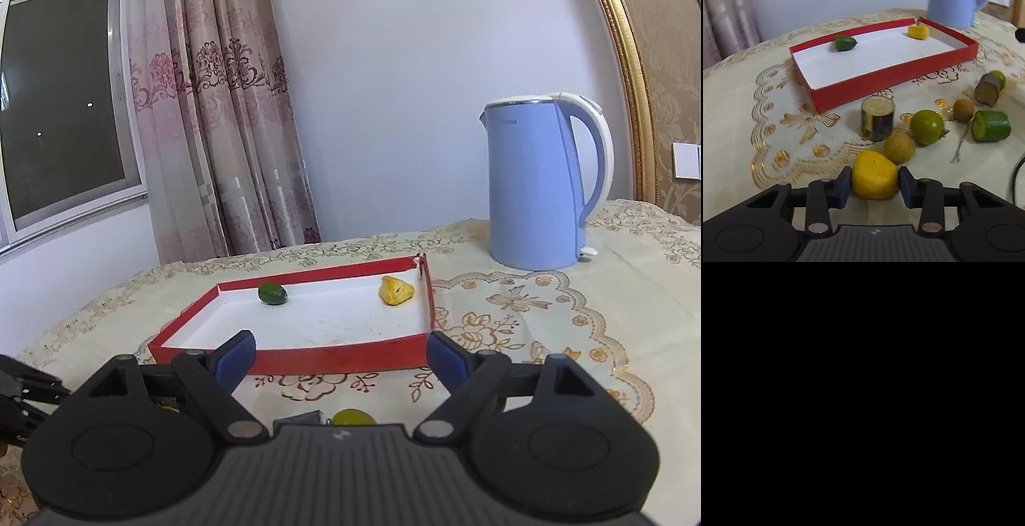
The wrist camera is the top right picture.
(1) Is the distance from the camera to the table near column 722, row 118 smaller than the distance from the camera to pixel column 762, row 81? Return a boolean.
Solution: True
(2) Compare the green cut cylinder near column 992, row 126 with the yellow chunk near column 918, row 31: which one is closer to the camera?
Solution: green cut cylinder
(3) Estimate the distance between the camera and the dark cane-like stub near column 877, row 121. Answer in mm.
Solution: 186
(4) What depth would a depth sensor at the camera report for the green round fruit near column 927, row 127 (mm)?
Solution: 176
(5) pixel column 869, row 187 vs the red box near column 893, row 74, which is further away
Solution: red box near column 893, row 74
(6) If you measured from the camera, how much farther would pixel column 828, row 35 be than pixel column 814, row 91 (mm)?
Solution: 140
